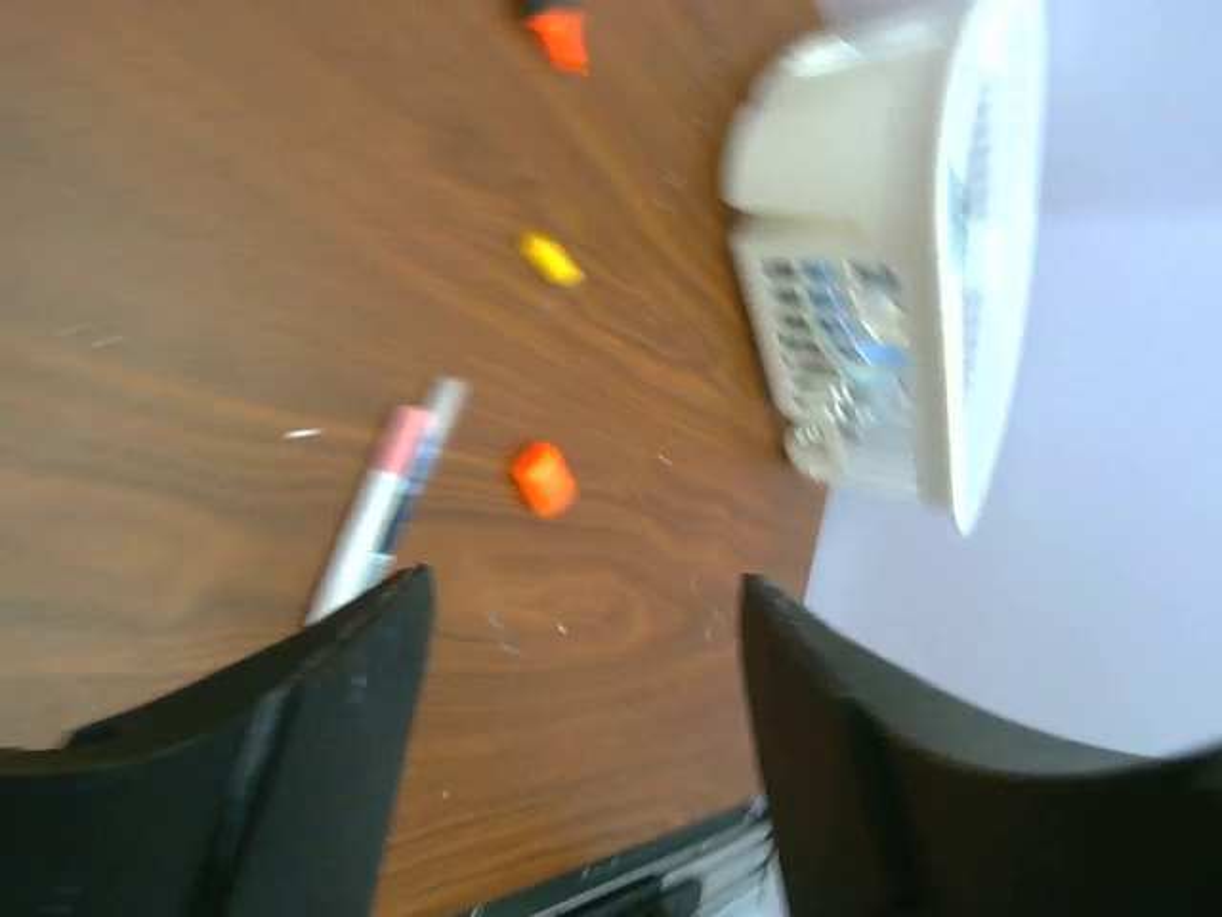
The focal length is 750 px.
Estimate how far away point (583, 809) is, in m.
0.500
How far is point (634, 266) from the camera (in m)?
0.454
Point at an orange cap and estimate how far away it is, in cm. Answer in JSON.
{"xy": [541, 472], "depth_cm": 38.7}
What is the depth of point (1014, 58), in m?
0.605
